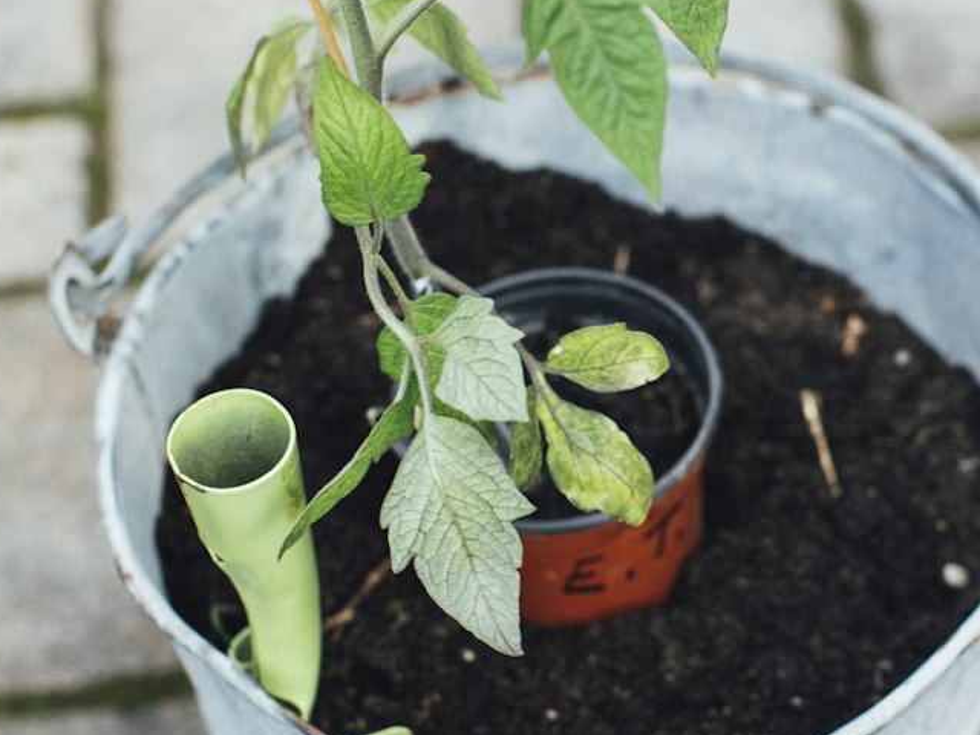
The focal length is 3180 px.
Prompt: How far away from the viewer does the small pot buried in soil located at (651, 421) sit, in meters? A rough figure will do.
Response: 0.98 meters from the camera.

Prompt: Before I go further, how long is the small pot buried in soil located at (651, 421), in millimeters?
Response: My estimate is 103 millimeters.

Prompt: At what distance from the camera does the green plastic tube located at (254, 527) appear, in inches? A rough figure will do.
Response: The depth is 34 inches.

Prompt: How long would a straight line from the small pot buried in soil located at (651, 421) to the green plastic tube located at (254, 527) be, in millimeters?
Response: It's about 165 millimeters.

